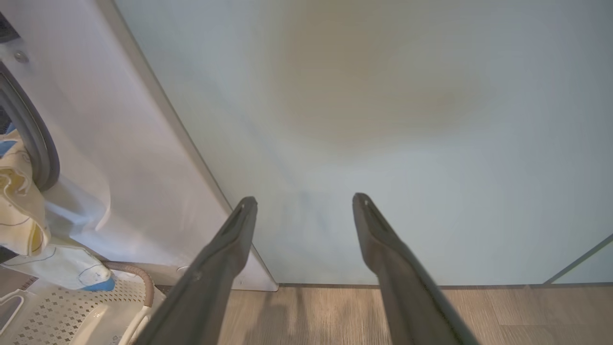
The mint cabinet seen at [382, 120] lies at roughly 16.1 cm from the camera.
The estimated depth of the spot at pixel [230, 17] from the camera is 12.2 cm.
The camera's distance to the spot at pixel [343, 99] comes out to 15.2 cm.
The spot at pixel [192, 282] is at a depth of 6.4 cm.
The spot at pixel [513, 154] is at a depth of 17.3 cm.
In this image, the depth of the spot at pixel [204, 202] is roughly 24.2 cm.
The spot at pixel [84, 173] sits deeper in the scene than the spot at pixel [393, 158], by 5.9 cm.
